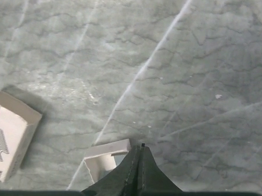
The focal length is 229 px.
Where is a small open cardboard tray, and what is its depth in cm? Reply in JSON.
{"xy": [108, 148], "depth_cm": 15.3}
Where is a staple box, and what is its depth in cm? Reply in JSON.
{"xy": [2, 135], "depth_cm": 13.9}
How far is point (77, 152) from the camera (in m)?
0.16
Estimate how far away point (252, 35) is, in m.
0.13
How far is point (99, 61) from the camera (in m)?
0.14
